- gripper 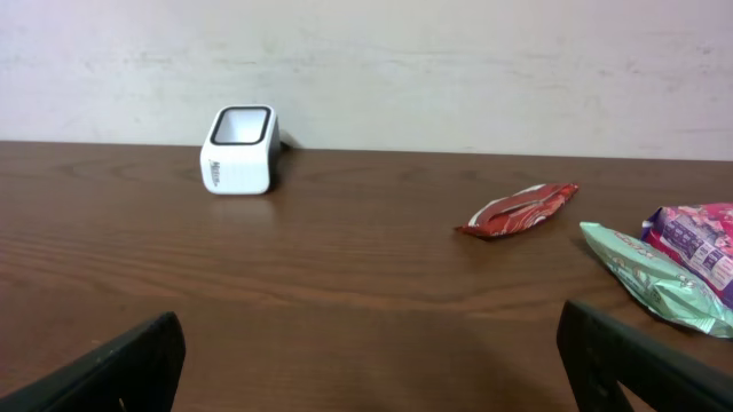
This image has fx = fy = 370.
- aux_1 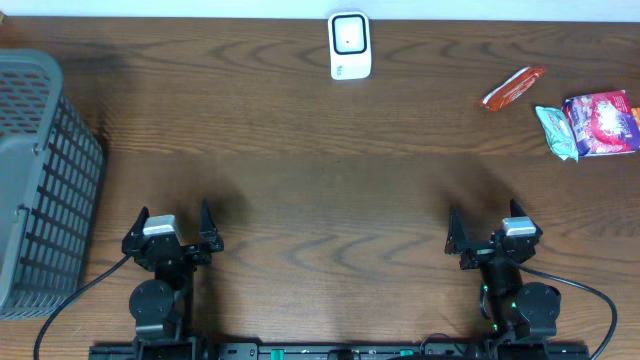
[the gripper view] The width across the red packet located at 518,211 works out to 4.1 cm.
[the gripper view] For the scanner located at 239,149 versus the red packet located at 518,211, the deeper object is the scanner.
